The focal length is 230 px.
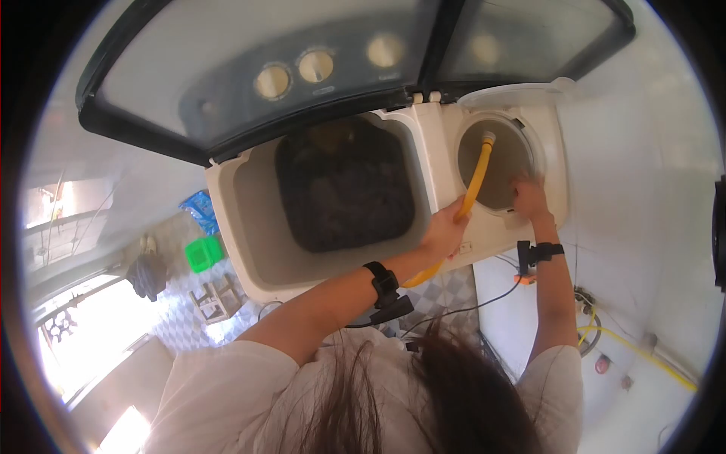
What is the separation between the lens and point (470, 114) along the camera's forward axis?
1.493ft

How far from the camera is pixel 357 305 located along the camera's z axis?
0.308 m

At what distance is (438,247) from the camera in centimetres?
37.4

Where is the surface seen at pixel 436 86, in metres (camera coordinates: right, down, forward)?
(0.112, -0.274, 0.361)

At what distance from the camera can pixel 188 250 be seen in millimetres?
1084

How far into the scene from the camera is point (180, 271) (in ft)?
4.034

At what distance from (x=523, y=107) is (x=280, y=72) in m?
0.536

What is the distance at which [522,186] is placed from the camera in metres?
0.442

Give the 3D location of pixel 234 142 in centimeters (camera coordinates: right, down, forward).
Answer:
(-28.3, -18.1, 37.3)

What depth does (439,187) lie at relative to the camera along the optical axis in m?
0.431

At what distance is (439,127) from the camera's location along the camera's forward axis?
0.401 m

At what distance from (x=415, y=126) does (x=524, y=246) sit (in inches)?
12.91

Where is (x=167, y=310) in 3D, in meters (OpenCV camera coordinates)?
(-1.766, 0.650, 1.275)

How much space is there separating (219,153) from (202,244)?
1.042 meters

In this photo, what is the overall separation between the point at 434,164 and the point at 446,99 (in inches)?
5.41

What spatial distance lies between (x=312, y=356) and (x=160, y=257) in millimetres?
1787

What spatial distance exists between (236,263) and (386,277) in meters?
0.344

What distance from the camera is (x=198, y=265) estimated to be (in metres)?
1.120
